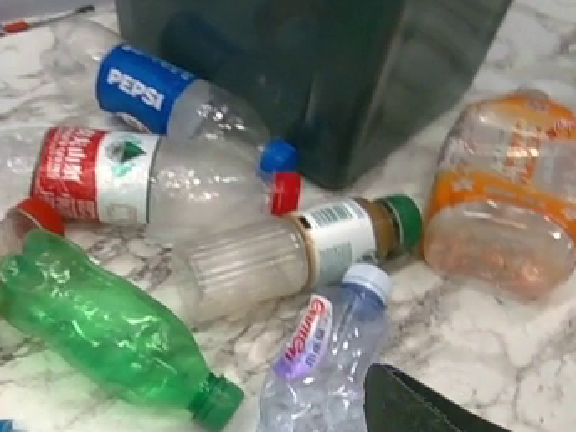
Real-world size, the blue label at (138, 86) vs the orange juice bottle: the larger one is the orange juice bottle.
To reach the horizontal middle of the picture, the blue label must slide right.
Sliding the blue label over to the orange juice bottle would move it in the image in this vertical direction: down.
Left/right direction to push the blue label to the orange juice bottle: right.
